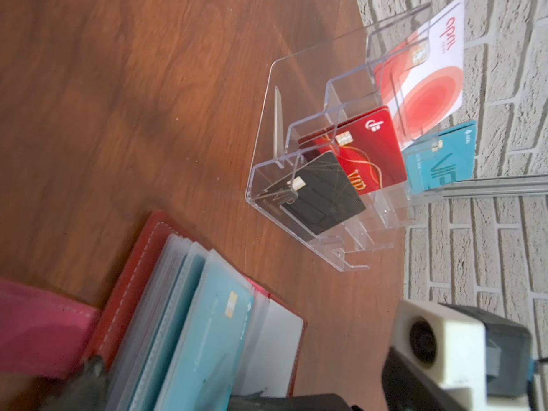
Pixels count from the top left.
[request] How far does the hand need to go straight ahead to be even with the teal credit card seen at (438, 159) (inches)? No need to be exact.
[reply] About 7 in.
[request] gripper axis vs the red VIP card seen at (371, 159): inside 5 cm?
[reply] Nope.
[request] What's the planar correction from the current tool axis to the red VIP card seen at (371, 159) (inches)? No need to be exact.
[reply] 4 in right, 1 in up.
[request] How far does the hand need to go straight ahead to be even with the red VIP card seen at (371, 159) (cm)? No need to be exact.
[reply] About 12 cm.
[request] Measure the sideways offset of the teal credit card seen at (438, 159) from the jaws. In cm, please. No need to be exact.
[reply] 18 cm right.
